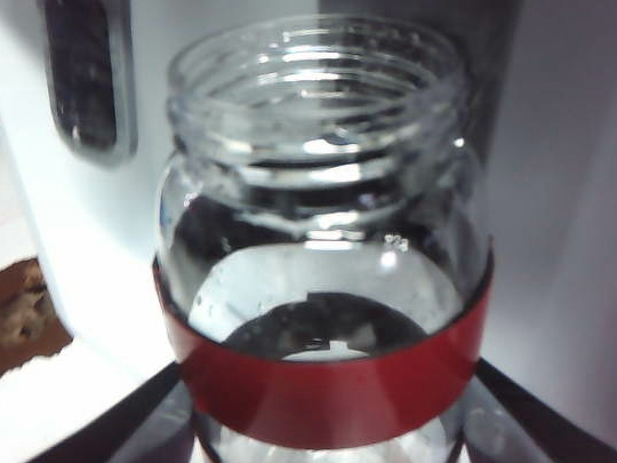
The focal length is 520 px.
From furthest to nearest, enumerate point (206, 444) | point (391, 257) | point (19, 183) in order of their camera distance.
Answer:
point (19, 183)
point (206, 444)
point (391, 257)

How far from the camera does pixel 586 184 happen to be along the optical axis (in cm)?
10.3

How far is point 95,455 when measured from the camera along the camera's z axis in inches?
2.81

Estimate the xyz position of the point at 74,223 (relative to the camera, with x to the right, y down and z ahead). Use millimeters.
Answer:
(-108, -4, 245)

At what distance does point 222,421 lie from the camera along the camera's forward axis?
0.084 metres

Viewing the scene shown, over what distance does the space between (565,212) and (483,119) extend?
27 millimetres

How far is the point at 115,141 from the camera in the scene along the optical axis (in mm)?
164

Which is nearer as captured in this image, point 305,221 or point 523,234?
point 305,221

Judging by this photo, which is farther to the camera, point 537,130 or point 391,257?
point 537,130

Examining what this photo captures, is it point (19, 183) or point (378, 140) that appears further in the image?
point (19, 183)

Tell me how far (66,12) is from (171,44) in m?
0.035

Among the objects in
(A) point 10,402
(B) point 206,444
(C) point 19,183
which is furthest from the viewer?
(A) point 10,402

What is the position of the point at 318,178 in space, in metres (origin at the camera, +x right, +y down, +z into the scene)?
(0.001, -0.008, 0.074)

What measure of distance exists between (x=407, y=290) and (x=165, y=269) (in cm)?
4.0

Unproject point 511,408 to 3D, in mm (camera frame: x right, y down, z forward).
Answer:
(30, 26, 78)

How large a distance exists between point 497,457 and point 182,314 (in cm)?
4.9

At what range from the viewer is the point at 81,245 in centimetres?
25.2

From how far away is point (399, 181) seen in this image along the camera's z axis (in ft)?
0.253

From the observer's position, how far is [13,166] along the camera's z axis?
0.223m

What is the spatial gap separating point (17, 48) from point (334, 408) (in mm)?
191

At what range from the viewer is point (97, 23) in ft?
0.493

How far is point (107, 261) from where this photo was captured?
263mm

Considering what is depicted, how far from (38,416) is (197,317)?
211 mm
